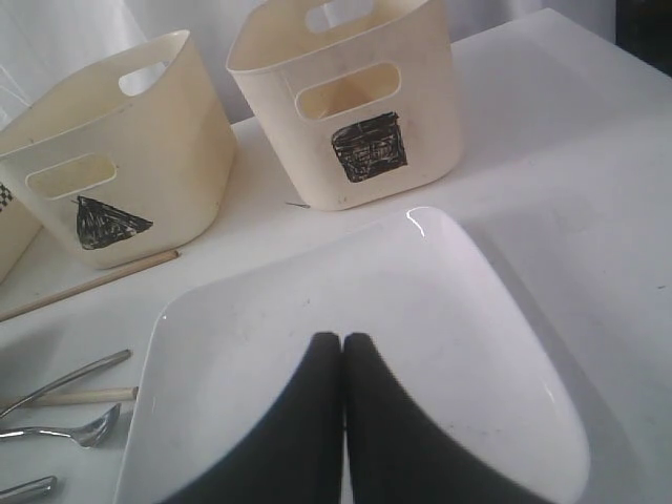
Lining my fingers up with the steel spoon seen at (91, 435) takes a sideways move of 6.5 inches left.
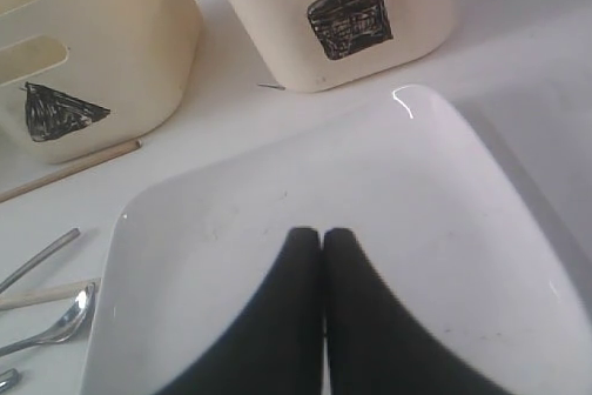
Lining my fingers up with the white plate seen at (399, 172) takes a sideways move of 2.2 inches right.
